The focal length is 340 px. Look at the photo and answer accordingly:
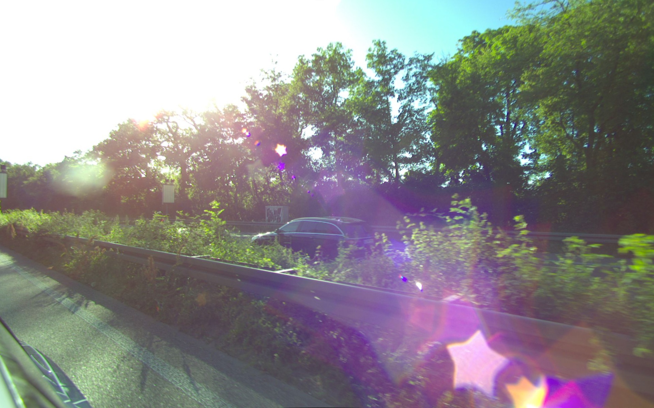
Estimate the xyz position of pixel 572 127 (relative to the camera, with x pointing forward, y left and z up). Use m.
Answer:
(20.33, -15.00, 4.41)

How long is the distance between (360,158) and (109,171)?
4272cm

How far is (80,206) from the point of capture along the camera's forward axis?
211 ft

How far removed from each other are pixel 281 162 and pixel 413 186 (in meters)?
10.8

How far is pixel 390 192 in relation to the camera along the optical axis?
21.7 metres

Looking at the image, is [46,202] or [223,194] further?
[46,202]

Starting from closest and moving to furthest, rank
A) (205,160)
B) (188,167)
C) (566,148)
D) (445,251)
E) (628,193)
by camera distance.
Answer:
1. (445,251)
2. (628,193)
3. (566,148)
4. (205,160)
5. (188,167)

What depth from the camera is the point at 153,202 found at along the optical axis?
143ft

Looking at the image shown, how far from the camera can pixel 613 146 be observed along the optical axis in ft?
50.5

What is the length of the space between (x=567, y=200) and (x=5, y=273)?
2049cm

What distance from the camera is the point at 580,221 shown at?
1512 centimetres

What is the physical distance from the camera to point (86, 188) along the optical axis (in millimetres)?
66128

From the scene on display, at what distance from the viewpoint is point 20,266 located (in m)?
9.38

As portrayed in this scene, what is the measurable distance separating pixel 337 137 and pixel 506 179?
10362 millimetres

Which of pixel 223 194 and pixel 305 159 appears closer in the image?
pixel 305 159

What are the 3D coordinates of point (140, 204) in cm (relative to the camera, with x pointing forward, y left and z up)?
(4890, 2612, -21)

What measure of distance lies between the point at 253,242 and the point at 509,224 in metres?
15.1

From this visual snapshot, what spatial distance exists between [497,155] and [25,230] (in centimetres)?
2136

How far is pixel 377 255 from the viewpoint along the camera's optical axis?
864cm

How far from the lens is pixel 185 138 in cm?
3729

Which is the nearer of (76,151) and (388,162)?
(388,162)

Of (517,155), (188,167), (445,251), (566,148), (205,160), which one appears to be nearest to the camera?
(445,251)

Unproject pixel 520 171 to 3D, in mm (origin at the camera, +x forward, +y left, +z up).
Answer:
(17176, -10044, 1555)
